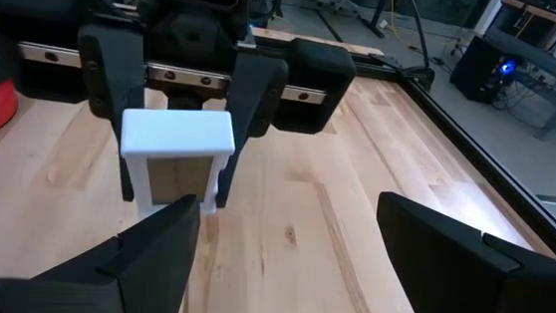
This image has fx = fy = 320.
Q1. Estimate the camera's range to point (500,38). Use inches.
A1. About 116.0 inches.

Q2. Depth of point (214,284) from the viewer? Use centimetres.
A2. About 22.7 centimetres.

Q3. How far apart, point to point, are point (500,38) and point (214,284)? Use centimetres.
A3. About 358.4 centimetres.

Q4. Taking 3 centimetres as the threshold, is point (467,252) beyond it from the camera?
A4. Yep.

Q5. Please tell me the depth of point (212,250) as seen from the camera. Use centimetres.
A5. About 24.8 centimetres.

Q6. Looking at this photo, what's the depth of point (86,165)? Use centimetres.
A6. About 28.5 centimetres.

